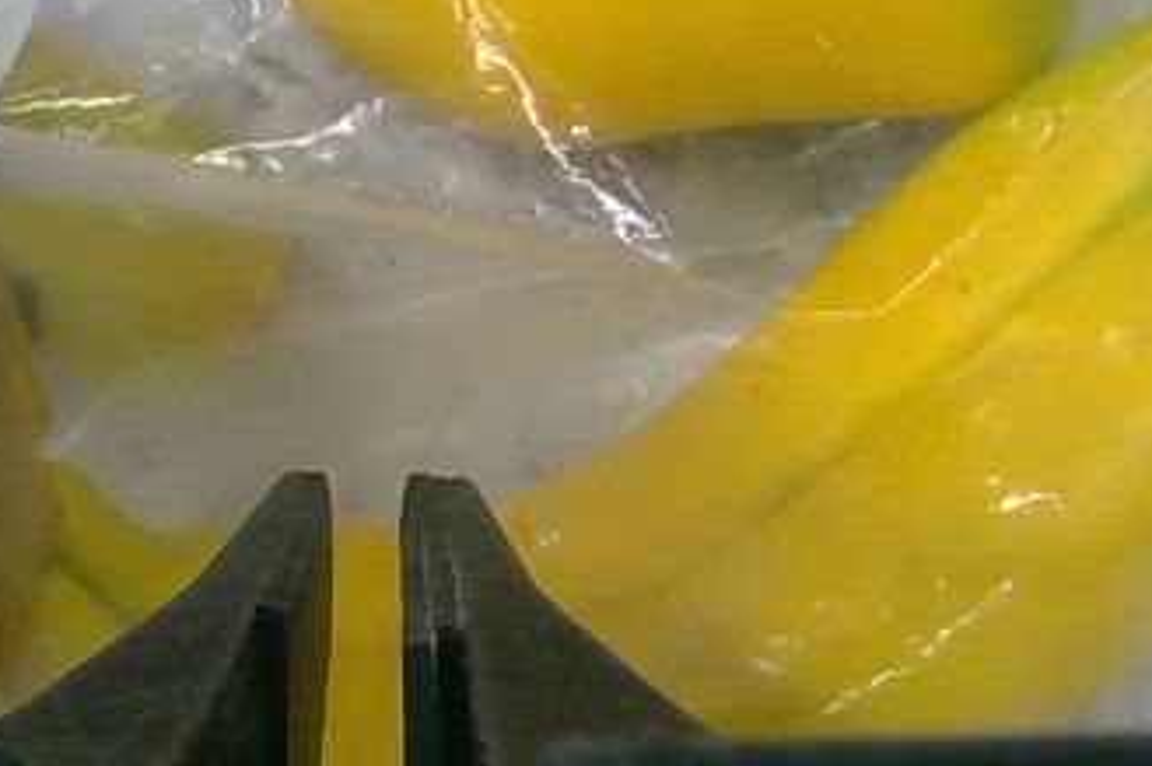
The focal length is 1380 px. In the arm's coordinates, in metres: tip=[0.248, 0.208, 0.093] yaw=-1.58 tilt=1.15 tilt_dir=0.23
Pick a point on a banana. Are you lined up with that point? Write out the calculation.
Banana: at (1048, 515)
Spot straight below the gripper: (608, 536)
Offset right in the image ≈ 0.066 m
Offset up in the image ≈ -0.003 m
Image right, in the arm's axes = (cos(yaw), sin(yaw)) = (cos(-1.58), sin(-1.58)) = (-0.009, -1.000)
Image up, in the arm's axes = (-sin(yaw), cos(yaw)) = (1.000, -0.009)
Move = offset right * image right + offset up * image up = 0.066 * (-0.009, -1.000) + (-0.003) * (1.000, -0.009) = (-0.004, -0.066) m
Target = tip + move = (0.248, 0.208) + (-0.004, -0.066) = (0.244, 0.142) m
Distance to move = sqrt((-0.004)^2 + (-0.066)^2) = 0.066 m
Lined up (within 0.02 m)? 0.066 >= 0.02, so no
